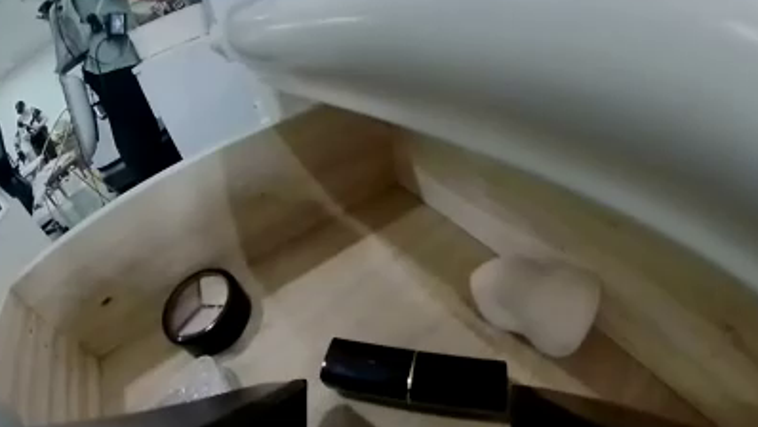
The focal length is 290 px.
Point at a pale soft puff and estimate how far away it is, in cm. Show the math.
Pixel: (534, 304)
Opposite edges: (480, 265), (592, 328)
Apparent size = √((592 − 480)² + (328 − 265)²) = 129 px
Real size ≈ 5.6 cm
Depth = focal length × real size ÷ apparent size = 290 × 5.6 ÷ 129 = 12.6 cm
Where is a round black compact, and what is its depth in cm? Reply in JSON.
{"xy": [202, 311], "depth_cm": 13.6}
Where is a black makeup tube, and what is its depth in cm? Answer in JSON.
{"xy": [414, 378], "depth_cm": 11.0}
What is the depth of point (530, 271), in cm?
11.8
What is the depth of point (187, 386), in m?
0.121
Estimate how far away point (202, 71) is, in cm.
66.4
